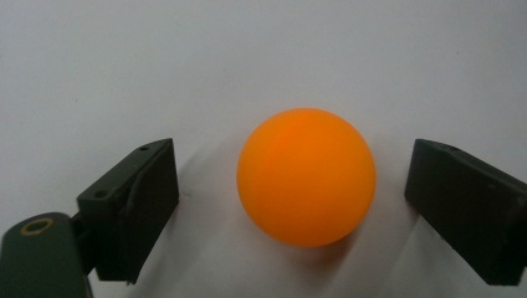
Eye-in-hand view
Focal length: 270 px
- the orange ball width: 38 millimeters
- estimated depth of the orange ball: 69 millimeters
